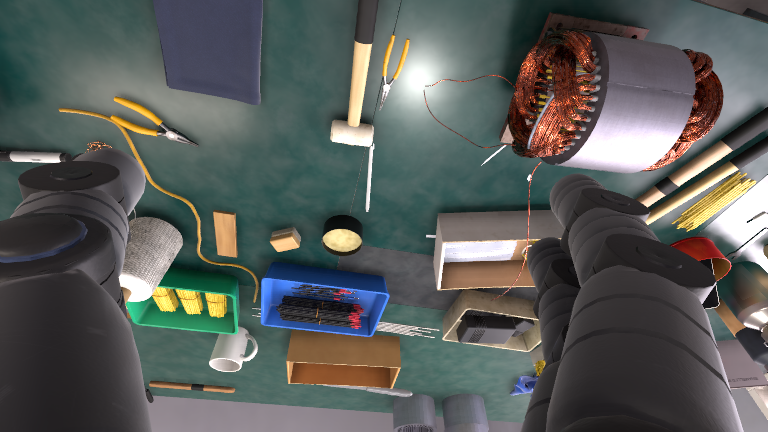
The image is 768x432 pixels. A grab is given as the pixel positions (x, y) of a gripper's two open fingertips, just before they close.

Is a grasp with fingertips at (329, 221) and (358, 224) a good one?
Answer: No

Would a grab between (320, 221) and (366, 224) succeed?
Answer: Yes

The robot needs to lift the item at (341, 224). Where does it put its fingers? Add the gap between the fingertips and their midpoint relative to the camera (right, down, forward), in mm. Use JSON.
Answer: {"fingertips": [[321, 220], [366, 224]], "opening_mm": 87, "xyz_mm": [-78, 13, 736]}

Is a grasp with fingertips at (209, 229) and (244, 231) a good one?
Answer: Yes

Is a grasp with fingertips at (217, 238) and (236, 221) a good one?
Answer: No

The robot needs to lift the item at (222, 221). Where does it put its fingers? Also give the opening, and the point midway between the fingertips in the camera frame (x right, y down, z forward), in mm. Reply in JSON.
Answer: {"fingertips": [[211, 231], [242, 235]], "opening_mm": 61, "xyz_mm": [-319, 35, 764]}

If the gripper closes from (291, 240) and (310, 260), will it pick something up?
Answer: No

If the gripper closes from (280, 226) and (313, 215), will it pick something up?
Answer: No

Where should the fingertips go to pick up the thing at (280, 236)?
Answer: [[267, 235], [305, 236]]

